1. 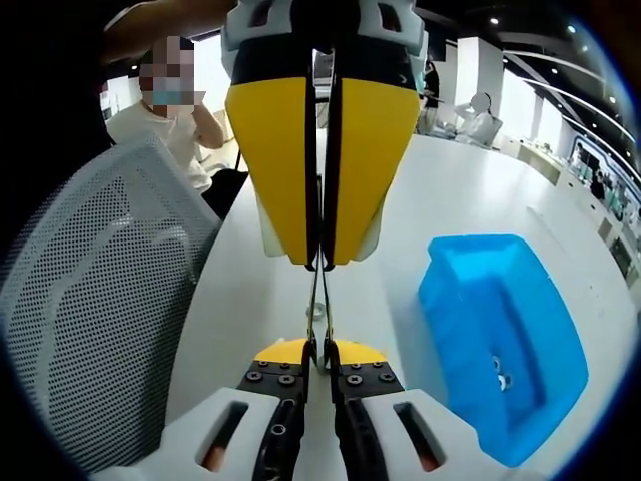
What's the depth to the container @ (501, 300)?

around 14.6 centimeters

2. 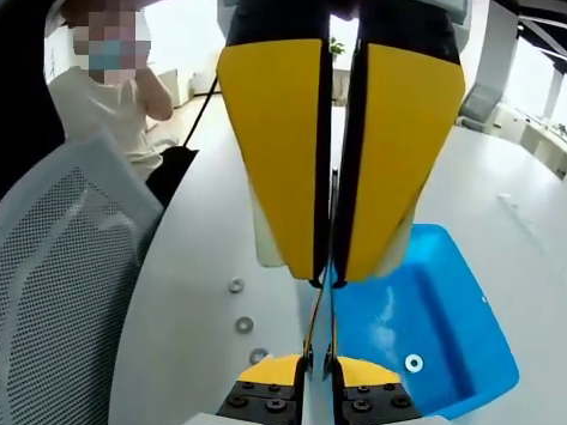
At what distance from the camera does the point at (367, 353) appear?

around 16.8 centimeters

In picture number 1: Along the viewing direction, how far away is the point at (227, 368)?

around 12.0 centimeters

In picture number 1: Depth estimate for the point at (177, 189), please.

around 19.0 centimeters

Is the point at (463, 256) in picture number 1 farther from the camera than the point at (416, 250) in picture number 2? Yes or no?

no

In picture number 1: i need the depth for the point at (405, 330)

around 14.2 centimeters

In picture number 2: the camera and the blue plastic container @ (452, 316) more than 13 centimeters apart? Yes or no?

yes

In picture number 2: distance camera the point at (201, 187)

around 36.6 centimeters

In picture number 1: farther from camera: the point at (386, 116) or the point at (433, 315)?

the point at (433, 315)

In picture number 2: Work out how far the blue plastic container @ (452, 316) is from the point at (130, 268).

around 34.6 centimeters

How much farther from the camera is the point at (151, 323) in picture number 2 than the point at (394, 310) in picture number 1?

3.8 centimeters

